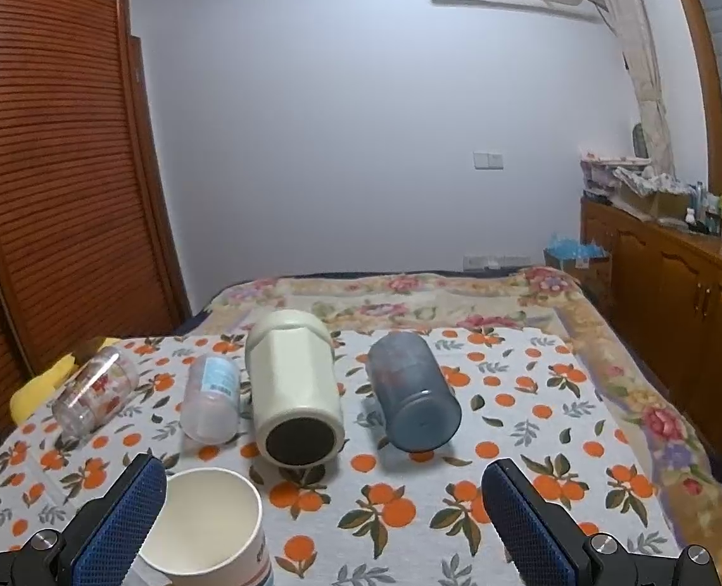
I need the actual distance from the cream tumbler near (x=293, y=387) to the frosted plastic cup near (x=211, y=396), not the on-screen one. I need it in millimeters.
84 mm
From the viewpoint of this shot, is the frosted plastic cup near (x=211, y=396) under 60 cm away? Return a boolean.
True
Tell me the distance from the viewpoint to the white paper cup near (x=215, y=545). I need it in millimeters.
179 mm
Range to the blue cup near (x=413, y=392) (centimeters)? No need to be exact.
29 cm
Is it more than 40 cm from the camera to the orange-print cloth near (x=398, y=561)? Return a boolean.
False
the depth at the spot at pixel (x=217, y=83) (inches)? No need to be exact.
78 in
